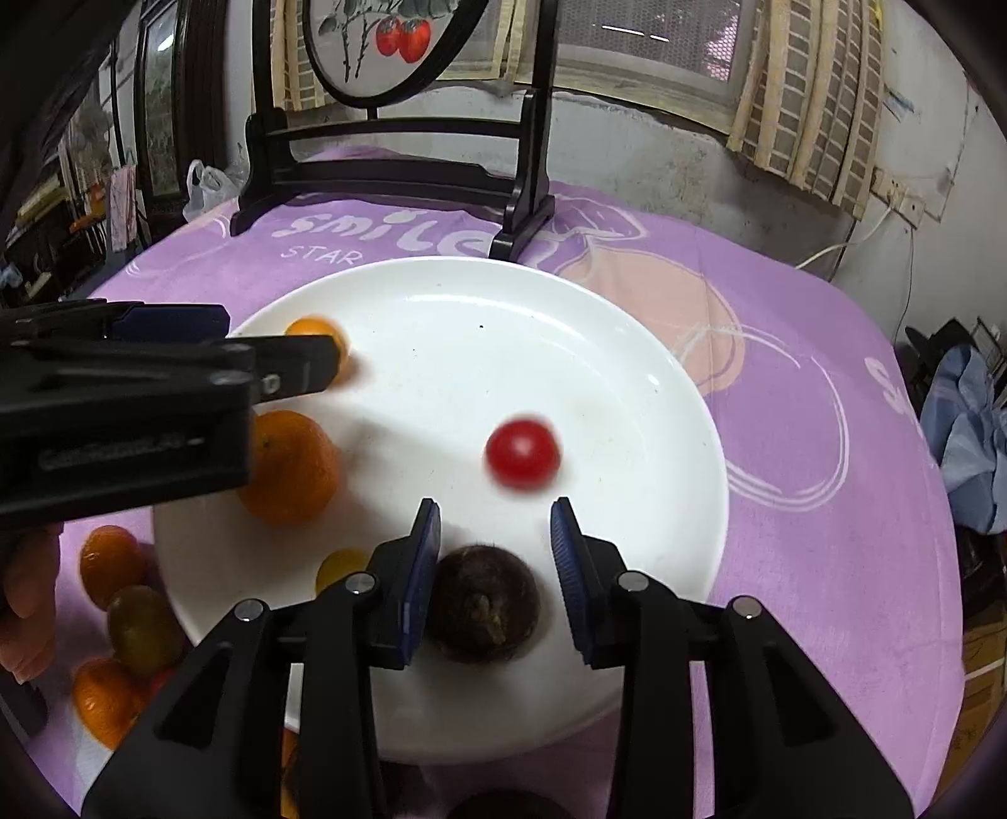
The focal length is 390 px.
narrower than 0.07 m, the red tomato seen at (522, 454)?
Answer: Yep.
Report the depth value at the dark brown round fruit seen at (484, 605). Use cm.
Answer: About 10.9 cm.
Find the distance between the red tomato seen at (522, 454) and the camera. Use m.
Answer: About 0.145 m.
